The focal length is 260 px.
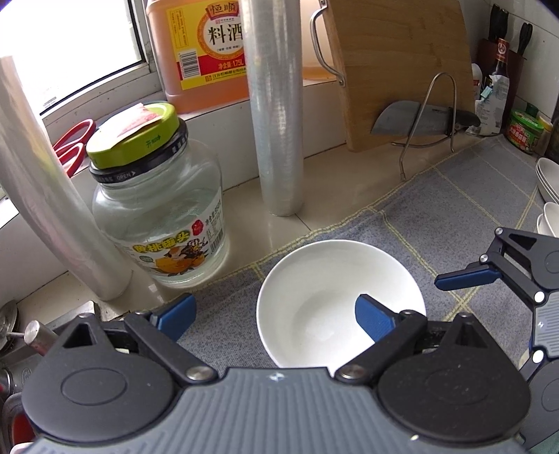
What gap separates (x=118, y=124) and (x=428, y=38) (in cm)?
39.6

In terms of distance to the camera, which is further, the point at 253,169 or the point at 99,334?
the point at 253,169

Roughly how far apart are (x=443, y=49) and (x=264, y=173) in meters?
0.35

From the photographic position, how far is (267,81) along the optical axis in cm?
18.0

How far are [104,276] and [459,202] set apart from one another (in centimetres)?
42.4

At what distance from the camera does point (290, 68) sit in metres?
0.18

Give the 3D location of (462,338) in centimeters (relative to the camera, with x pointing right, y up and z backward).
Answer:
(6.9, -3.9, -7.4)

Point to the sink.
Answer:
(21,342)

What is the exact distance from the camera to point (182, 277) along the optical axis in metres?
0.22

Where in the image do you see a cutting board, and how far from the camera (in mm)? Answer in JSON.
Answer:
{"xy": [398, 66], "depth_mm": 242}

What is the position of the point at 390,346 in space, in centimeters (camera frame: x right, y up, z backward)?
(3.5, -3.5, -6.9)

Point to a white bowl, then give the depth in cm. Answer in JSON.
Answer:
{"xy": [325, 297], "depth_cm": 20.4}

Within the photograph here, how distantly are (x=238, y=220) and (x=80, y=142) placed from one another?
19.9cm

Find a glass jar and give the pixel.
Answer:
(157,217)

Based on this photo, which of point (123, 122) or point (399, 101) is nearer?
point (123, 122)

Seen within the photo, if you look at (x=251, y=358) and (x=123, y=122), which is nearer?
(x=123, y=122)

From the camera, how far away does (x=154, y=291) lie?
0.758 ft

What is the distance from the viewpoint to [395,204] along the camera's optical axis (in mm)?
283

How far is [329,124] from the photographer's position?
0.34 metres

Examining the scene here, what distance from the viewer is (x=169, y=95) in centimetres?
23.7

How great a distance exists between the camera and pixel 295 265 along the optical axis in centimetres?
18.7

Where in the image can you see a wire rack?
[417,118]
